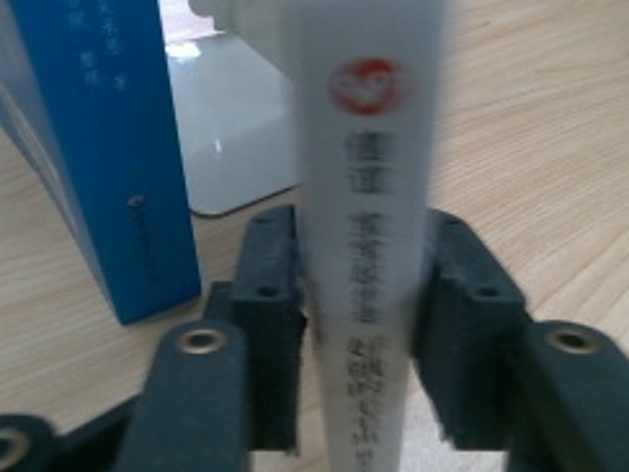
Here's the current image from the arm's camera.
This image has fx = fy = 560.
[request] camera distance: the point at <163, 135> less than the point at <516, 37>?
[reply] yes
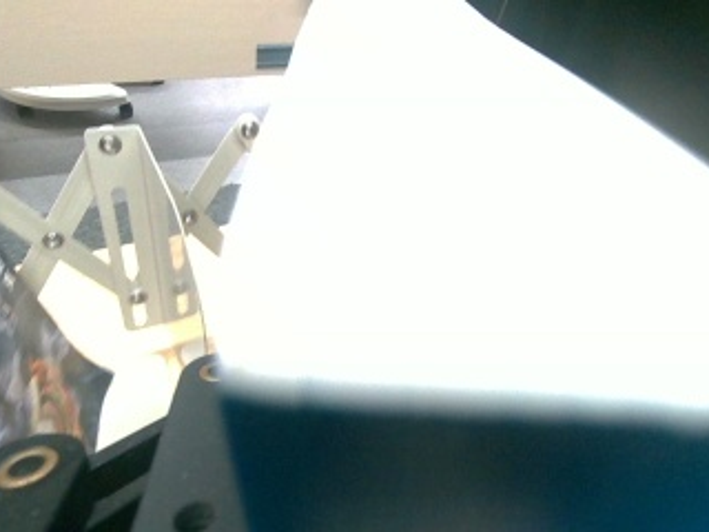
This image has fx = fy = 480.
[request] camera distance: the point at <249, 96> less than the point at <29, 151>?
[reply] no
